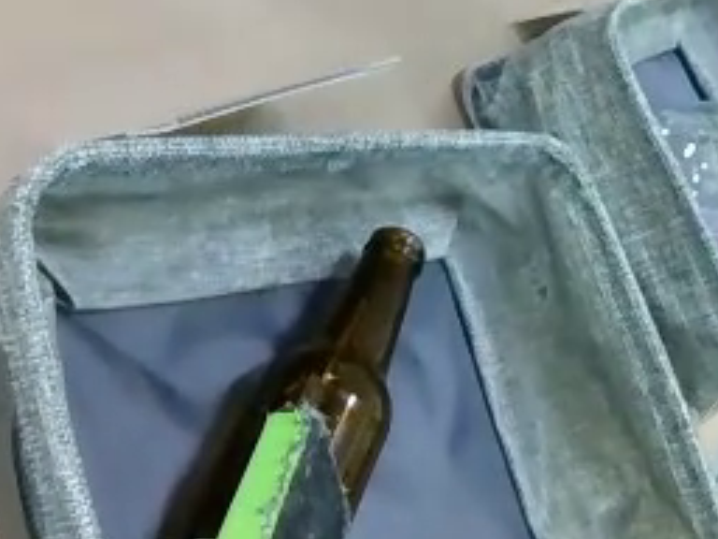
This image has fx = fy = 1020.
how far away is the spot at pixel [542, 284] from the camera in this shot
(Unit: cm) 48.9 cm
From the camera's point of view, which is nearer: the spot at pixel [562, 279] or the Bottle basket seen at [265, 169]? the Bottle basket seen at [265, 169]
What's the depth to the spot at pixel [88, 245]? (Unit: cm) 37.7 cm
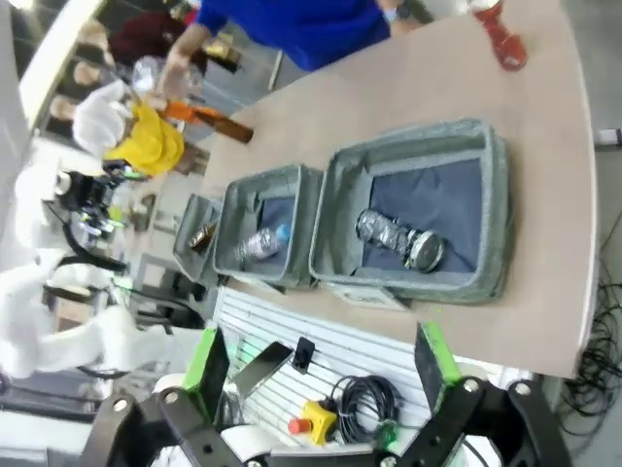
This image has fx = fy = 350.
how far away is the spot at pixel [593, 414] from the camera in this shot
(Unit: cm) 75.1 cm
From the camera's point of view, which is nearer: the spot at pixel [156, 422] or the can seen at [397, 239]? the spot at pixel [156, 422]
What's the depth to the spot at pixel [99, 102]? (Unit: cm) 207.8 cm
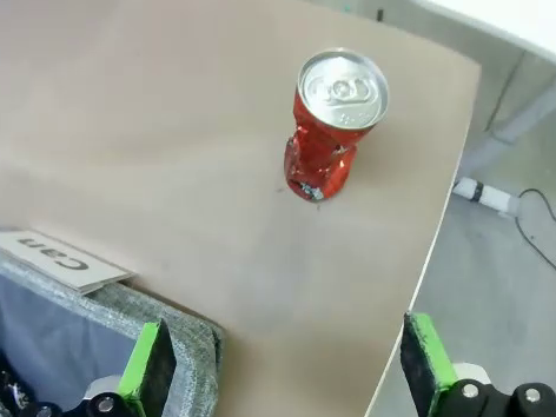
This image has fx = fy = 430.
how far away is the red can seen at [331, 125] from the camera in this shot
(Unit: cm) 21.9 cm
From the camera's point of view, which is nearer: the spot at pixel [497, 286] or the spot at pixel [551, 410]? the spot at pixel [551, 410]
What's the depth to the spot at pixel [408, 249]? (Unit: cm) 32.3 cm
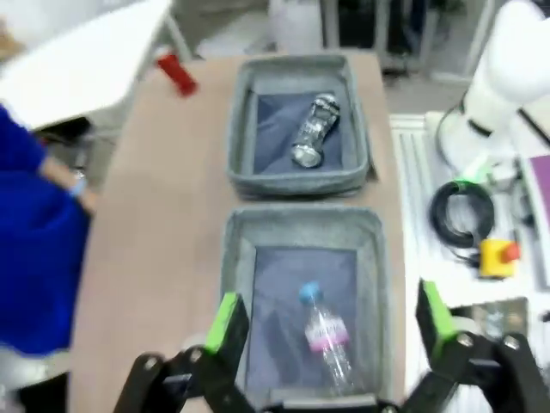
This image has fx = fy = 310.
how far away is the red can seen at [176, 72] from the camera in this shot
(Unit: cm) 61.0 cm
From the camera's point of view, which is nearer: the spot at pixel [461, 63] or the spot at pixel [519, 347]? the spot at pixel [519, 347]
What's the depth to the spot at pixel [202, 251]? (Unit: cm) 51.3 cm
